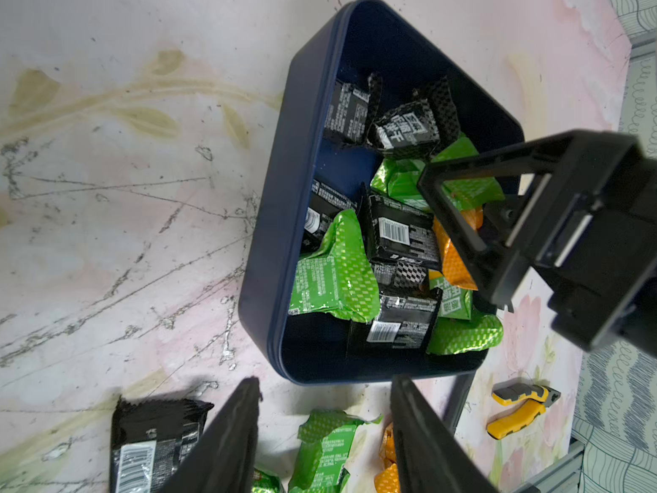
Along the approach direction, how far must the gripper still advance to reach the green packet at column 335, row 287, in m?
Around 0.08 metres forward.
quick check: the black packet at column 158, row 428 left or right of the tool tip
Left.
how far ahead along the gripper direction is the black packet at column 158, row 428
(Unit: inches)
Around 1 inch forward.
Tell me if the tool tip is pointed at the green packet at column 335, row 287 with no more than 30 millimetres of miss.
Yes
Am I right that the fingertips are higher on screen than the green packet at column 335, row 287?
No.
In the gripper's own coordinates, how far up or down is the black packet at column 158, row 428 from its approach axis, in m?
Go 0.06 metres down.
